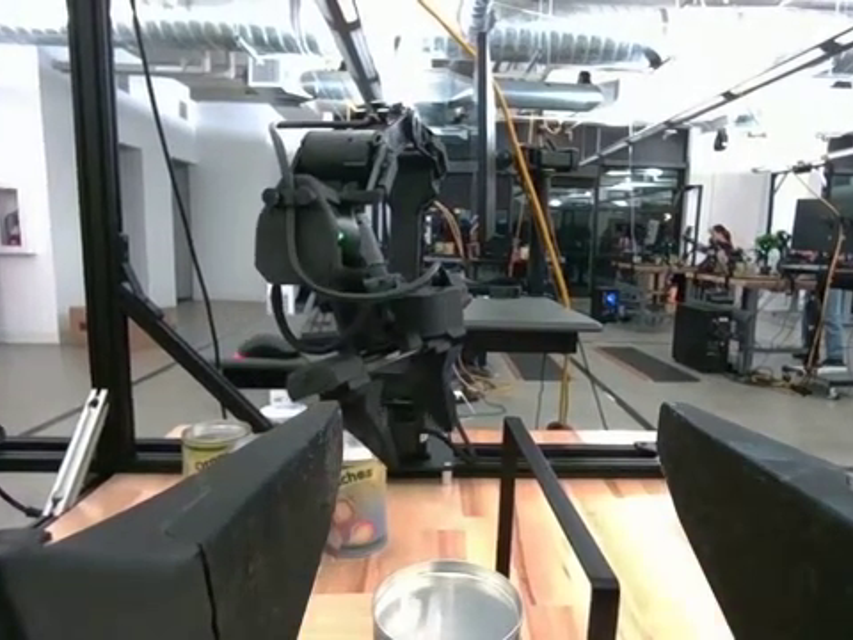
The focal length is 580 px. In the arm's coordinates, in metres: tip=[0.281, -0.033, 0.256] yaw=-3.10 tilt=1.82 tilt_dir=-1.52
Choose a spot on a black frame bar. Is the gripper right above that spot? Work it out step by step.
Black frame bar: at (603, 607)
Going straight down, the gripper lands: below the picture
Gap right in the picture: about 0.050 m
Gap up in the picture: about 0.091 m
Picture right, in the arm's axes = (cos(yaw), sin(yaw)) = (cos(-3.10), sin(-3.10)) = (-0.999, -0.042)
Picture up, in the arm's axes = (-sin(yaw), cos(yaw)) = (0.042, -0.999)
Move = gap right * picture right + gap up * picture up = 0.050 * (-0.999, -0.042) + 0.091 * (0.042, -0.999) = (-0.046, -0.093) m
Target = tip + move = (0.281, -0.033) + (-0.046, -0.093) = (0.235, -0.126) m
Length of the move = sqrt((-0.046)^2 + (-0.093)^2) = 0.104 m
Lined up (within 0.02 m)? 0.104 >= 0.02, so no
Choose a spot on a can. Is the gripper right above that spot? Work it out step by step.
Can: at (445, 598)
Going straight down, the gripper lands: below the picture
Gap right in the picture: about -0.007 m
Gap up in the picture: about 0.147 m
Picture right, in the arm's axes = (cos(yaw), sin(yaw)) = (cos(-3.10), sin(-3.10)) = (-0.999, -0.042)
Picture up, in the arm's axes = (-sin(yaw), cos(yaw)) = (0.042, -0.999)
Move = gap right * picture right + gap up * picture up = -0.007 * (-0.999, -0.042) + 0.147 * (0.042, -0.999) = (0.013, -0.147) m
Target = tip + move = (0.281, -0.033) + (0.013, -0.147) = (0.294, -0.180) m
Length of the move = sqrt(0.013^2 + (-0.147)^2) = 0.148 m
Lined up (within 0.02 m)? 0.148 >= 0.02, so no
